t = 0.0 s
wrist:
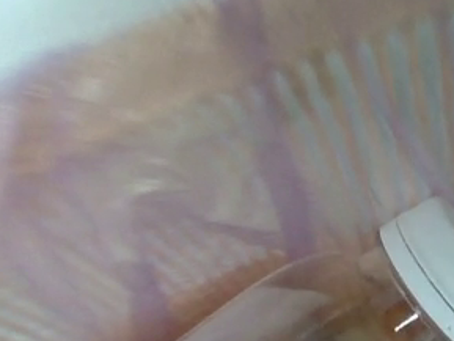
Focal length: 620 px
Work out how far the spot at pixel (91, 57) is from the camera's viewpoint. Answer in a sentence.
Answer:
I'd estimate 0.113 m.
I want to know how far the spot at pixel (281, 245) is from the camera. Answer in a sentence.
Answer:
It's roughly 0.173 m from the lens.
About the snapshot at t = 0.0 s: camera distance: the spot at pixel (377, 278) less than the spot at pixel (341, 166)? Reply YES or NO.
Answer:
NO
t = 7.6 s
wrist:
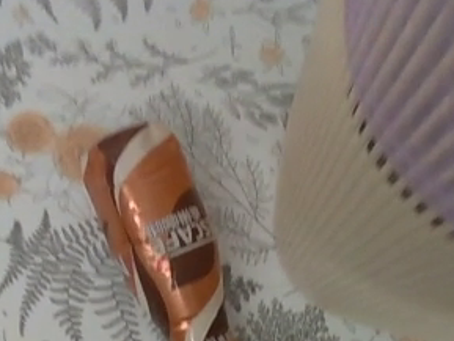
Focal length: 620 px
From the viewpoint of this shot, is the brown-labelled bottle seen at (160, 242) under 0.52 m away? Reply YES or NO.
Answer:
YES
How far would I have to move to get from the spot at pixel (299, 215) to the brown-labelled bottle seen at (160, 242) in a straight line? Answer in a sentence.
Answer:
I get 0.072 m.
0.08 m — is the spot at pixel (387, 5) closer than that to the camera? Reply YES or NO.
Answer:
NO
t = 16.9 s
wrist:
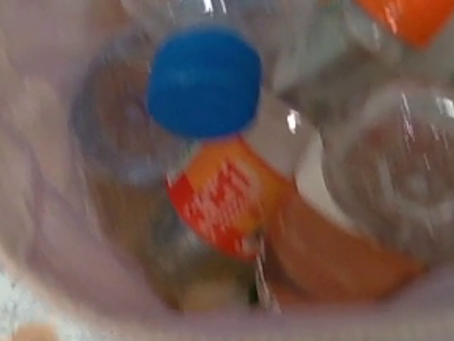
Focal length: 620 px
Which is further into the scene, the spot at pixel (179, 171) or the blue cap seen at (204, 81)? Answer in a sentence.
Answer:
It's the spot at pixel (179, 171).
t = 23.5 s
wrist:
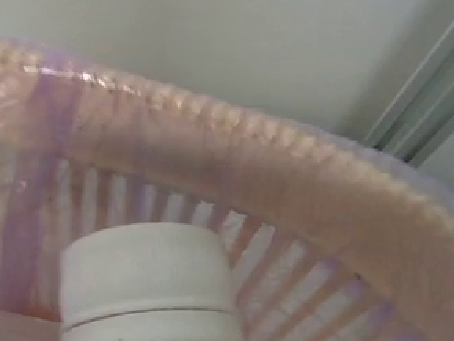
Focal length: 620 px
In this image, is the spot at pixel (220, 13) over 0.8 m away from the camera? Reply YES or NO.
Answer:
NO
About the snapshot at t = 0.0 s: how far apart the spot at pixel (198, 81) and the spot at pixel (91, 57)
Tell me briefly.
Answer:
About 0.020 m, straight-line.
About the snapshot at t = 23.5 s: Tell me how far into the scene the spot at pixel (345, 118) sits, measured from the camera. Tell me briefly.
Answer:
Depth: 0.511 m.
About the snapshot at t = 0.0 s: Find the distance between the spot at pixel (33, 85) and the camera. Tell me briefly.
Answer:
0.114 m or so.
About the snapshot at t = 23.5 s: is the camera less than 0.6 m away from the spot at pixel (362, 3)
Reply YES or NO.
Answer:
YES
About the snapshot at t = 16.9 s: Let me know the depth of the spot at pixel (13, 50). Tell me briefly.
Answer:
Estimated at 0.191 m.
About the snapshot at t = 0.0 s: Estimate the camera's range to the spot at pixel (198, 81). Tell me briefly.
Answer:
0.117 m or so.
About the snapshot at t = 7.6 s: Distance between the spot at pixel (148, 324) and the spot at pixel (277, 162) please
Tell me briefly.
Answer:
Around 0.131 m, point to point.
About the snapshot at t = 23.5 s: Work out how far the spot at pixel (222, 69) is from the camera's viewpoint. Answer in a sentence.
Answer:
I'd estimate 0.441 m.
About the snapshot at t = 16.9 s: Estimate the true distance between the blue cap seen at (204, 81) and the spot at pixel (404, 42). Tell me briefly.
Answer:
roughly 0.078 m
